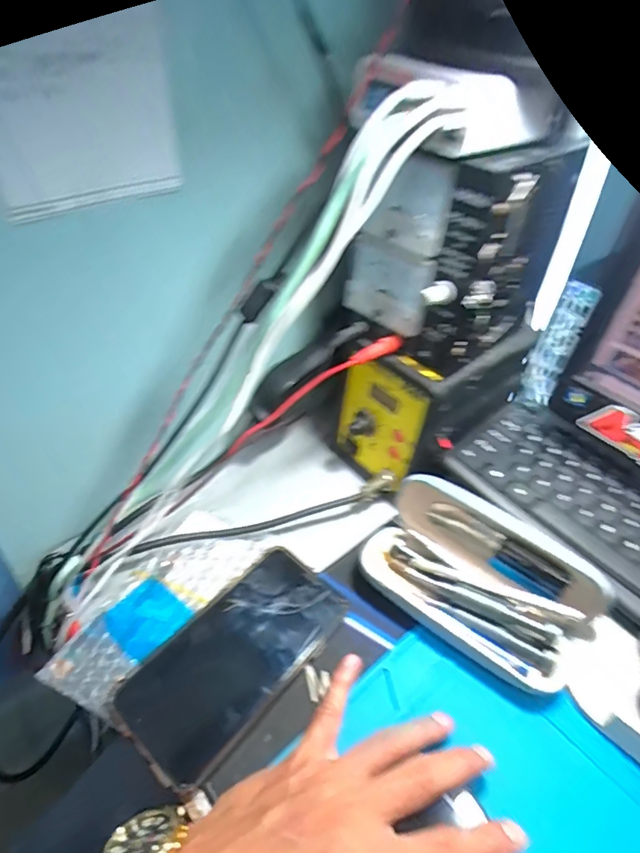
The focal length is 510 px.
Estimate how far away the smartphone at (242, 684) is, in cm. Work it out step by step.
Opposite edges: (309, 568), (143, 757)
Physical span across the view ≈ 17.0 cm
Apparent span = √((309 − 143)² + (757 − 568)²) = 252 px
Distance from the camera = focal length × physical span ÷ apparent span = 510 × 17.0 ÷ 252 = 34.4 cm
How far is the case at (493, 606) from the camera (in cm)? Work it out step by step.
Opposite edges: (367, 540), (571, 663)
Physical span across the view ≈ 17.6 cm
Apparent span = √((571 − 367)² + (663 − 540)²) = 238 px
Distance from the camera = focal length × physical span ÷ apparent span = 510 × 17.6 ÷ 238 = 37.7 cm
